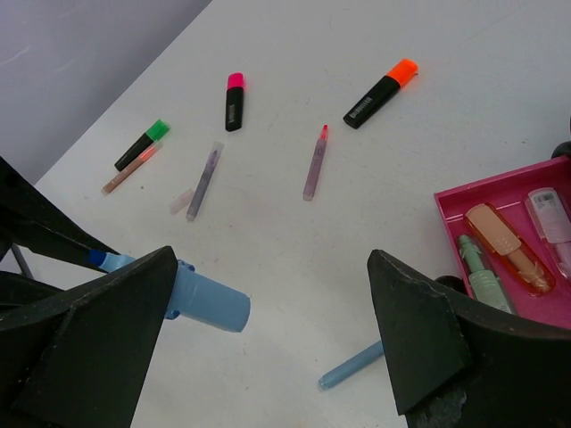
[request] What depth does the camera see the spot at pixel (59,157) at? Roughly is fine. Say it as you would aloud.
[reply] Seventy centimetres
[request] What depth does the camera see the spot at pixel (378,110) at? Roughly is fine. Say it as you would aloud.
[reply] Forty-two centimetres
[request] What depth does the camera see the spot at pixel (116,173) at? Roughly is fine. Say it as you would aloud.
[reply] Fifty-six centimetres
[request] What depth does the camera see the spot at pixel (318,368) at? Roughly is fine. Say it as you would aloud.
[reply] Thirty-one centimetres
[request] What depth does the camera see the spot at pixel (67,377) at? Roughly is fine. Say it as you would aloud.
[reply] Eight centimetres
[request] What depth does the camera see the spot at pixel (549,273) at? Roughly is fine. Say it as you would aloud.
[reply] Twenty-six centimetres
